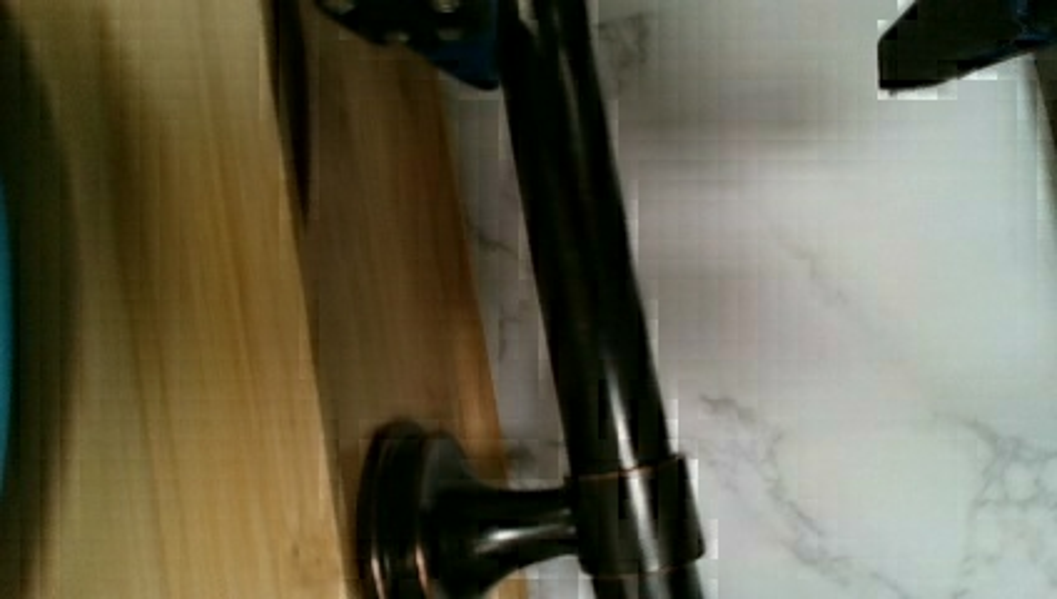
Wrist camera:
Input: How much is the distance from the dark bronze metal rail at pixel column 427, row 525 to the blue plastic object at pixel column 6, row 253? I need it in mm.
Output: 81 mm.
